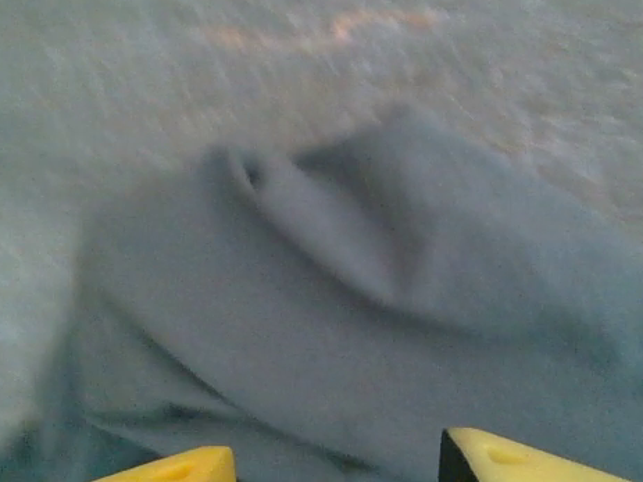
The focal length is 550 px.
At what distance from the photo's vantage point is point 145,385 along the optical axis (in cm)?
24.6

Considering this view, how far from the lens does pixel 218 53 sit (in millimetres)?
311

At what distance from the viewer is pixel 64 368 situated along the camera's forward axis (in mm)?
244

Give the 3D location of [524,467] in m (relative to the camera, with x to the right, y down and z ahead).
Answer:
(0.028, 0.032, 0.075)

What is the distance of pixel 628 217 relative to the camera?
42.0cm

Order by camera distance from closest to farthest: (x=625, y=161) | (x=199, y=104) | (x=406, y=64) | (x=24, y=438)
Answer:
(x=24, y=438) → (x=199, y=104) → (x=406, y=64) → (x=625, y=161)

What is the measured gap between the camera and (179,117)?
294 mm

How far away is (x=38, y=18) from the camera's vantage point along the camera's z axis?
0.906 feet

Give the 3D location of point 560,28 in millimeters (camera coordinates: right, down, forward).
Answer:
(193, -171, 439)

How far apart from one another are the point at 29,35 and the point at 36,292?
0.420 ft

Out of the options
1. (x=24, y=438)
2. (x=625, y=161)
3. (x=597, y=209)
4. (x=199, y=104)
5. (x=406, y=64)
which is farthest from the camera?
(x=625, y=161)

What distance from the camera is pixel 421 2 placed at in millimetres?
383

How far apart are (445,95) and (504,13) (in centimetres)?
10.2

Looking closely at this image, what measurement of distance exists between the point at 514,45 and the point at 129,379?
355mm

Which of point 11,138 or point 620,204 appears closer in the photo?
point 11,138

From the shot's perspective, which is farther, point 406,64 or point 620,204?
point 620,204

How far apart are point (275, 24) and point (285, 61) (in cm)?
2.5

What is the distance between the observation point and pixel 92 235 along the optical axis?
0.262 m

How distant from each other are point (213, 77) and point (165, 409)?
0.179 metres

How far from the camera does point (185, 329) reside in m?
0.255

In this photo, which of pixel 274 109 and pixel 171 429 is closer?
pixel 171 429

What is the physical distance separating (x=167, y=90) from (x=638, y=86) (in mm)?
395

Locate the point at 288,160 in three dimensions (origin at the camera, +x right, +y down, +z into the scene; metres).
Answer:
(-0.019, -0.045, 0.310)
